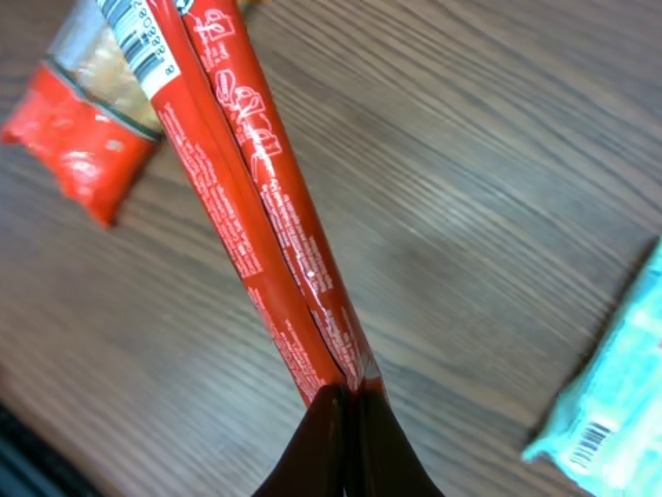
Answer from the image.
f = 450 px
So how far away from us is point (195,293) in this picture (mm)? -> 279 millimetres
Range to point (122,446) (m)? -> 0.294 metres
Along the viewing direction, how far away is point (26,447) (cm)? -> 30.6 centimetres
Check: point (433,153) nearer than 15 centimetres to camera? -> no
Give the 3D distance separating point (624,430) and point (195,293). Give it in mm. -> 239 millimetres
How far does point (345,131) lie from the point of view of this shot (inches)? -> 10.0 inches
